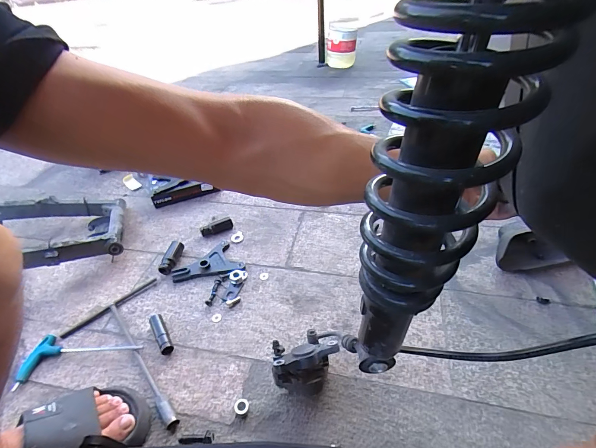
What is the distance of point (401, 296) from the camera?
170 millimetres

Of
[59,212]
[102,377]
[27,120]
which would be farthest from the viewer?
[59,212]

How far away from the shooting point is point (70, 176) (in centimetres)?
96.2

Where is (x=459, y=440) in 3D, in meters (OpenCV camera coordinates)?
(0.211, 0.283, 0.425)

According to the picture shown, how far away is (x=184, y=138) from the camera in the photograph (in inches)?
9.69

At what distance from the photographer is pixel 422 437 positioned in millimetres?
430

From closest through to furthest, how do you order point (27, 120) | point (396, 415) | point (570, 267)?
1. point (27, 120)
2. point (396, 415)
3. point (570, 267)

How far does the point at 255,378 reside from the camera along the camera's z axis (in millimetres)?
506

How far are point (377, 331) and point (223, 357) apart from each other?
40.2 centimetres

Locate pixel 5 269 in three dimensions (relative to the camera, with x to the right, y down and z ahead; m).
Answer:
(-0.222, 0.035, 0.246)

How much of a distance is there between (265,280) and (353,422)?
0.294 metres

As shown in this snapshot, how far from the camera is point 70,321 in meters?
0.604

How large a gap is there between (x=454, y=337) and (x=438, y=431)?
0.151 metres

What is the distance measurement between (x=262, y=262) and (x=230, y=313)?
0.132 meters

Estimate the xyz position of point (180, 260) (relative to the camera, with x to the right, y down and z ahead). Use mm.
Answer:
(-255, 80, 705)

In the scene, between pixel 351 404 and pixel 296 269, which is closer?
pixel 351 404

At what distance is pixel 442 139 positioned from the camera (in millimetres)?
121

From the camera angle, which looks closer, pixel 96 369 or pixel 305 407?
pixel 305 407

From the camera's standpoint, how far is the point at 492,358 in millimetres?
271

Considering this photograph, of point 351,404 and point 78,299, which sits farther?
point 78,299

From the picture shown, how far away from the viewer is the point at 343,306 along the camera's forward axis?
59.3cm

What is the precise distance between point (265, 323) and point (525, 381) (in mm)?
407

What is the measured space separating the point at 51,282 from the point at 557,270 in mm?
1007
